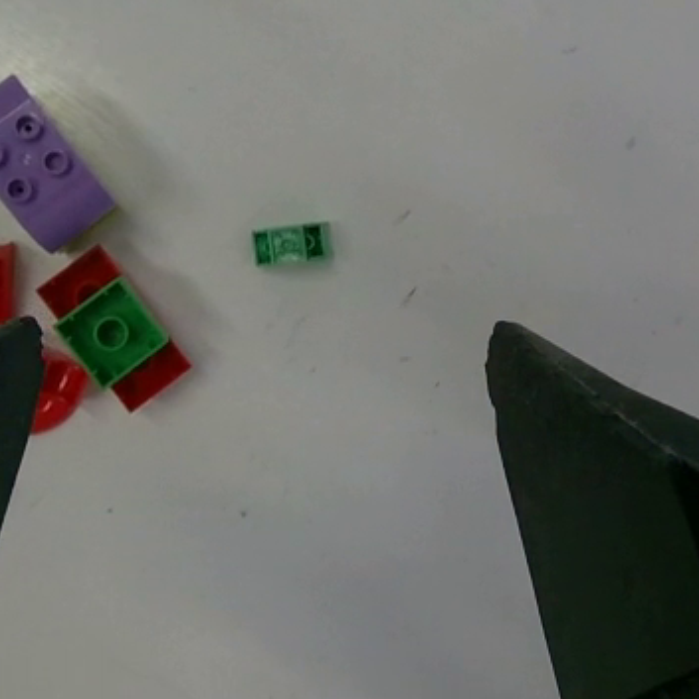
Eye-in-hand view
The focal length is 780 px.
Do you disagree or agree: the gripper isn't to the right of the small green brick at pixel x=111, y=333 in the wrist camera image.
disagree
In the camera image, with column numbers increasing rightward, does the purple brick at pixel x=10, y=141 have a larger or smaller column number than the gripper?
smaller
